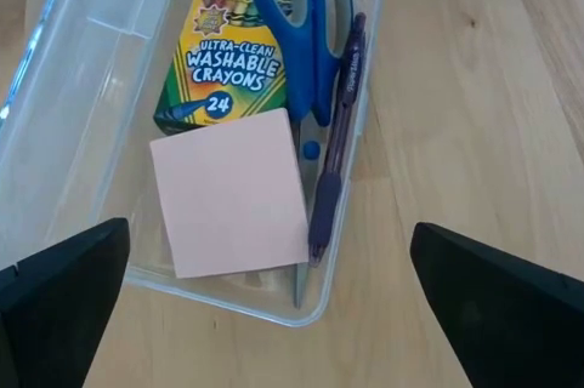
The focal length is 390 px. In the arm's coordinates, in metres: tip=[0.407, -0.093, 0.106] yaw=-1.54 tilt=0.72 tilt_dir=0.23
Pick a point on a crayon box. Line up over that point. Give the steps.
Crayon box: pixel (216, 63)
Spot straight below the gripper: (289, 277)
Gap right in the image ≈ -0.032 m
Gap up in the image ≈ 0.110 m
Image right, in the arm's axes = (cos(yaw), sin(yaw)) = (cos(-1.54), sin(-1.54)) = (0.031, -1.000)
Image up, in the arm's axes = (-sin(yaw), cos(yaw)) = (1.000, 0.031)
Move = gap right * image right + gap up * image up = -0.032 * (0.031, -1.000) + 0.110 * (1.000, 0.031) = (0.109, 0.035) m
New position = tip + move = (0.407, -0.093) + (0.109, 0.035) = (0.516, -0.058) m
Length of the move = sqrt(0.109^2 + 0.035^2) = 0.114 m
Lined up before the move (within 0.02 m)? 0.114 >= 0.02, so no
